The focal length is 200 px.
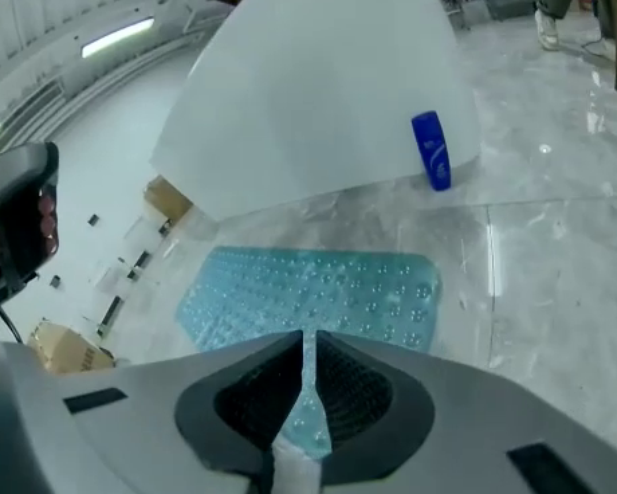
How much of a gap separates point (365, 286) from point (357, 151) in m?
0.342

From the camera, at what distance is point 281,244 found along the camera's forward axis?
652 millimetres

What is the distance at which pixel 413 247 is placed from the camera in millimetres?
367

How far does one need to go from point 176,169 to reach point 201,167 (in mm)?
244

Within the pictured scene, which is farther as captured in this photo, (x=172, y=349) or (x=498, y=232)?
(x=172, y=349)

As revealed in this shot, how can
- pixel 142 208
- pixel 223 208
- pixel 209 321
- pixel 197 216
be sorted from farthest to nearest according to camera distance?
pixel 142 208 > pixel 197 216 > pixel 223 208 > pixel 209 321

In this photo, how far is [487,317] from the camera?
0.224 m

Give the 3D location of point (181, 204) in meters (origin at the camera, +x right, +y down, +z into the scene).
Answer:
(-1.925, -0.621, 2.733)

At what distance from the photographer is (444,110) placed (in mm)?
314

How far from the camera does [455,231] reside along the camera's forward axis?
328 millimetres

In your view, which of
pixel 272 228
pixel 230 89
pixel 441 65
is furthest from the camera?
pixel 272 228

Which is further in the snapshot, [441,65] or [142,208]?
[142,208]

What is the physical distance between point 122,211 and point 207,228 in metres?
2.653

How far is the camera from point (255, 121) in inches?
20.07

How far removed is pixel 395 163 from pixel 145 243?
3.333m

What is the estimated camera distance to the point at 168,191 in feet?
8.348

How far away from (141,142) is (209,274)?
3.613 m

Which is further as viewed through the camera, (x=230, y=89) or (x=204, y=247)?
(x=204, y=247)

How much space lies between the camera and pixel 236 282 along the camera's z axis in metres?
0.660

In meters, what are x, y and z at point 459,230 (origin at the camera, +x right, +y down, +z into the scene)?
(0.281, -0.028, 0.324)

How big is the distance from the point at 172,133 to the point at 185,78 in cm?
429.6

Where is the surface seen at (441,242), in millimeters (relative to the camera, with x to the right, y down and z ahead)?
(247, -6, 335)

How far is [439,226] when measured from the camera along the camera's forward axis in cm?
35.5
